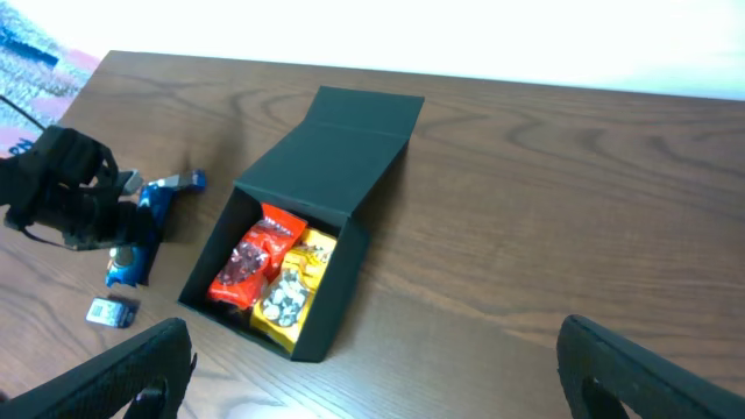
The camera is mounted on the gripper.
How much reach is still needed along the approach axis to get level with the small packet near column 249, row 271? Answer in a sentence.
In the pointing direction, the distance still to close between the jaws and the small packet near column 249, row 271 is 34.8 cm.
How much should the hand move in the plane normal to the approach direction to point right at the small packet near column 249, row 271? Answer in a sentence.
In the tool frame, pointing the fingers straight at the small packet near column 249, row 271 calls for a shift of 16.1 cm left and 21.5 cm down.
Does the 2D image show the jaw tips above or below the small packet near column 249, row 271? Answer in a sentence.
In the 2D image, the jaw tips are below the small packet near column 249, row 271.
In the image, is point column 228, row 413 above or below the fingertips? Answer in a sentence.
Point column 228, row 413 appears below the fingertips in the image.
